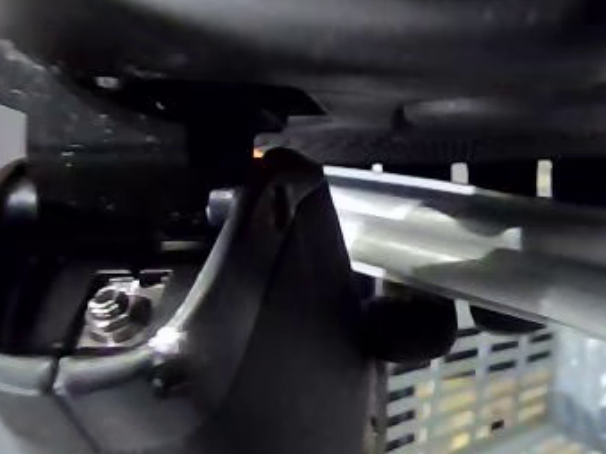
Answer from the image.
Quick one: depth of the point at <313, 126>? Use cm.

7.2 cm from the camera.

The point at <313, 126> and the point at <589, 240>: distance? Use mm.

Roughly 46 mm in a straight line.

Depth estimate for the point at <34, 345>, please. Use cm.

The point at <34, 345> sits about 6.6 cm away.

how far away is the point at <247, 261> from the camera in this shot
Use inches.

2.5 in.

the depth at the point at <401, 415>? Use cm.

29.0 cm or so.

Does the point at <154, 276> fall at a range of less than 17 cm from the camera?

yes

